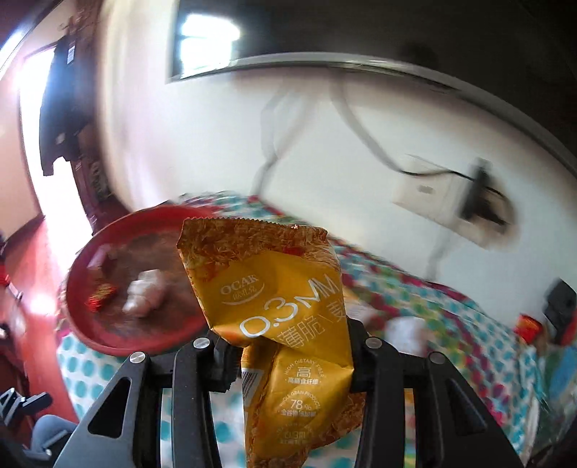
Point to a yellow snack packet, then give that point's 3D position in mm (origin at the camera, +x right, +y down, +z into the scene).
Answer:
(281, 299), at (-2, 21, 85)

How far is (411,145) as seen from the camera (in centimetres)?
27.0

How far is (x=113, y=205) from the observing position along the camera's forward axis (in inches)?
61.29

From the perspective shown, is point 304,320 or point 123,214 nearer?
point 304,320

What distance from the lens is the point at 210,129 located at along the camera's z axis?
0.500 meters

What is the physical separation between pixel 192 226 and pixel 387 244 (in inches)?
14.42

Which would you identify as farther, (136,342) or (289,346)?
(136,342)

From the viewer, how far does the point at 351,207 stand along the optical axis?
1.263 feet

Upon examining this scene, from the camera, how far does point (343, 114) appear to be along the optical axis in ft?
1.009

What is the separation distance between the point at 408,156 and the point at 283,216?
0.936 ft

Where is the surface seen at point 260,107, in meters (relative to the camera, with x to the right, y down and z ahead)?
(-0.055, -0.279, 0.387)

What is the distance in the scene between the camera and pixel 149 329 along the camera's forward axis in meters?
0.240

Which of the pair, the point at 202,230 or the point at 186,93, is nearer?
the point at 202,230

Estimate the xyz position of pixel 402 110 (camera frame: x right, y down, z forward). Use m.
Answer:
(0.168, -0.198, 0.250)

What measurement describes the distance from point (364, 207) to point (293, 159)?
0.538 ft

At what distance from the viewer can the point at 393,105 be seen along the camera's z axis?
0.254 m

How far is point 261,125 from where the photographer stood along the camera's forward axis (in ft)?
1.344

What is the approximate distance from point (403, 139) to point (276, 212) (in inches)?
12.00
